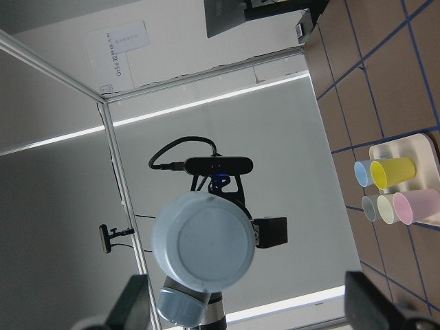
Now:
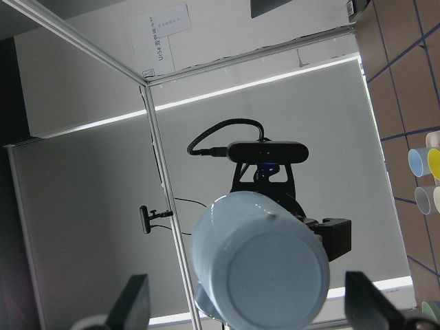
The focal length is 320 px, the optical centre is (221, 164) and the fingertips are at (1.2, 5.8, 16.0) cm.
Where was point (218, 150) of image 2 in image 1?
[176, 165]
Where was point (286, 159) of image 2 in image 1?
[235, 171]
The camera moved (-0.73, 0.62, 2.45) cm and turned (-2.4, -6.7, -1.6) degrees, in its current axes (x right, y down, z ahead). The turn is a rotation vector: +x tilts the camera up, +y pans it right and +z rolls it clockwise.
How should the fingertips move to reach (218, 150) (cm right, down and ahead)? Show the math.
Match in image 1: (176, 165)
Lens distortion: small
Corrected for the turn = (176, 165) rotated by (2.4, 6.7, 1.6) degrees = (214, 151)
Parallax in x = 214 - 218 = -4 px, too small to triangulate
Depth by eye ≈ 36.5 cm
Right of the camera = (x - centre x) × depth / focal length = (218 - 221) × 36.5 / 320 = -0.3 cm
Down from the camera = (y - centre y) × depth / focal length = (150 - 164) × 36.5 / 320 = -1.6 cm
Offset = (right, down, depth) - fingertips = (-0.3, -1.6, 36.5) - (1.2, 5.8, 16.0) = (-1.5, -7.4, 20.5) cm
Would the fingertips close on that exact spot? no
